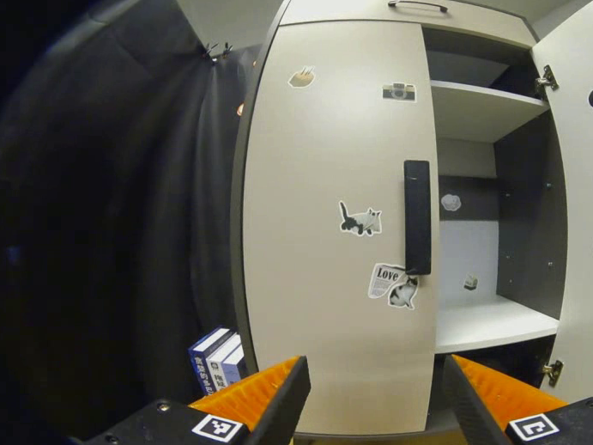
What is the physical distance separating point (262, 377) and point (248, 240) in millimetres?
236

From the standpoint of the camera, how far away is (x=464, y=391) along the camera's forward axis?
0.083 metres

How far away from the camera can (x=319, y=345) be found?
32.1 centimetres

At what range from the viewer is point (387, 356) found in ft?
0.991

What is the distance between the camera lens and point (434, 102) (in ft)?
1.235

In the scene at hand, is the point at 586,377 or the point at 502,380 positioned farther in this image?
the point at 586,377

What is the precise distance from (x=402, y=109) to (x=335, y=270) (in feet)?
0.817

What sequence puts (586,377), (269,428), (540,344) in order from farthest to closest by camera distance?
(540,344), (586,377), (269,428)

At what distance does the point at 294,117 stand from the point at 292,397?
340 millimetres

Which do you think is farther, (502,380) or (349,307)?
(349,307)

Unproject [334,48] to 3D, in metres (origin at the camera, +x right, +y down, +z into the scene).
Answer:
(0.033, -0.302, 0.341)

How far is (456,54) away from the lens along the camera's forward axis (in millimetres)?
379

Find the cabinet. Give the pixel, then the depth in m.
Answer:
(377, 212), 0.310 m

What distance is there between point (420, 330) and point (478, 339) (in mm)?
108

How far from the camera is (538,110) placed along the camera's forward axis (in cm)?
29.6

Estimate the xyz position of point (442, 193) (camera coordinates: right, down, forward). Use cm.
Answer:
(32.2, -7.9, 54.9)

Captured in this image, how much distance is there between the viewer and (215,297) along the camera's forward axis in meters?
0.808

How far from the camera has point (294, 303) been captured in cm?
32.8
